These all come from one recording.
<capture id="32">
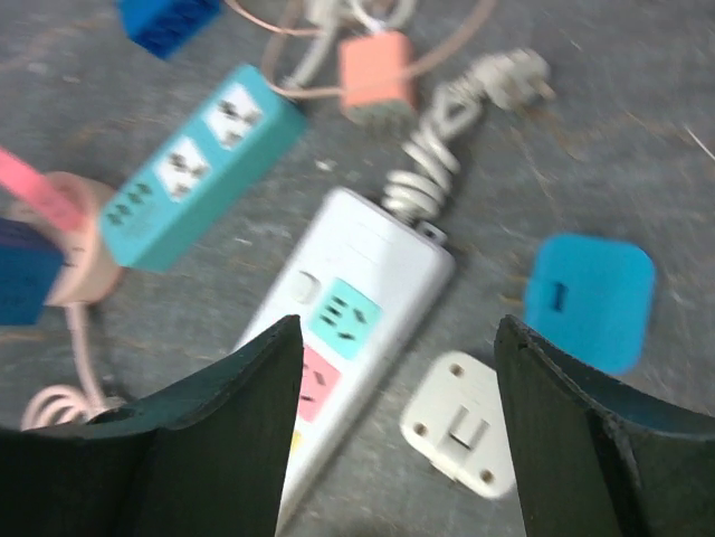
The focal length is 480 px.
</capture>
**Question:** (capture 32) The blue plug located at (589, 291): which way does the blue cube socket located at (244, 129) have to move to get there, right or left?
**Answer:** Right

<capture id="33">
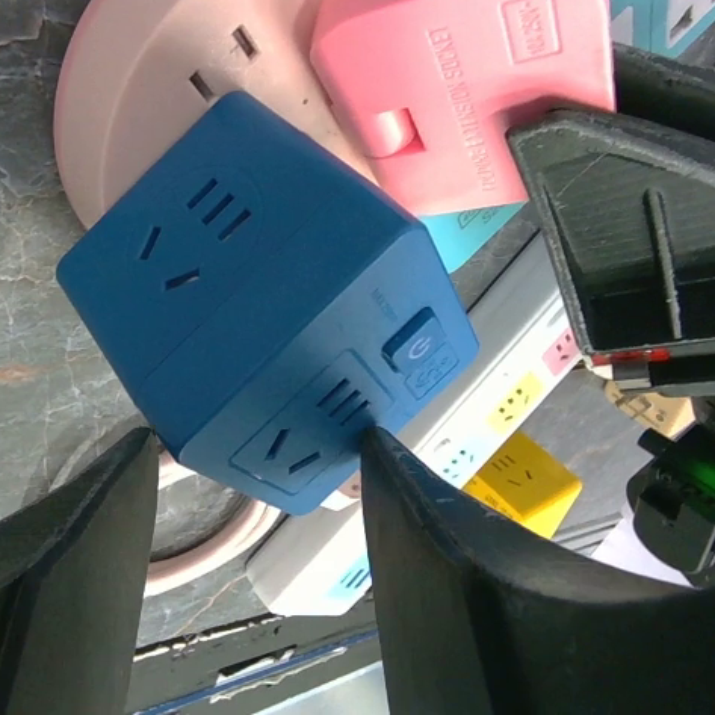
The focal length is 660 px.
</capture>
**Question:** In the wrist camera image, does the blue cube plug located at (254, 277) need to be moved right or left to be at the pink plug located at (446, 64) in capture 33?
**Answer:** Right

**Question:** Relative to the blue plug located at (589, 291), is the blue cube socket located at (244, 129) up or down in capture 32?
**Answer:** Up

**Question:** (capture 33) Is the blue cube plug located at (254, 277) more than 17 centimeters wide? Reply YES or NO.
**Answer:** NO

